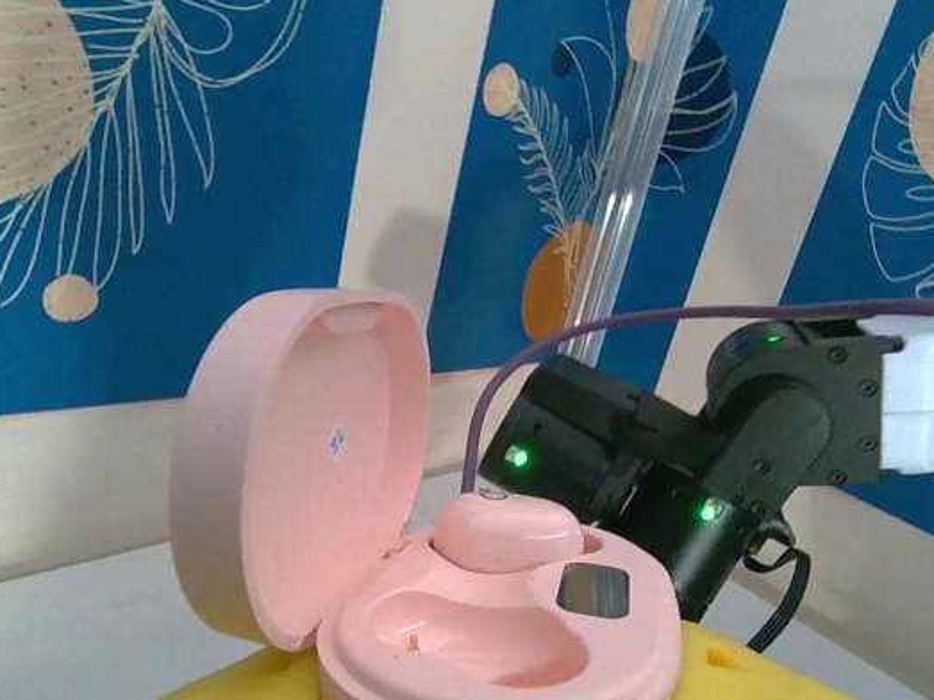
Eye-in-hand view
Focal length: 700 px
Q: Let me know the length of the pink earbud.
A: 2.0 cm
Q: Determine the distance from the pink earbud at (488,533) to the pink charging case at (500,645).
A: 1.8 cm
